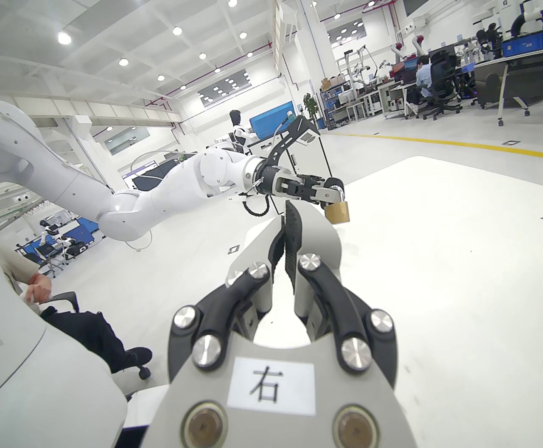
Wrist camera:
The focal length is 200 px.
Input: Between the padlock at x=338, y=211 and point x=492, y=75, which is further from where the shot was taken?
Output: point x=492, y=75
Input: Between point x=485, y=159 and point x=478, y=130, which is further from where the shot was taken?
Output: point x=478, y=130
Input: Between point x=409, y=401 and point x=116, y=47, which is further from where the shot was taken?
Output: point x=116, y=47
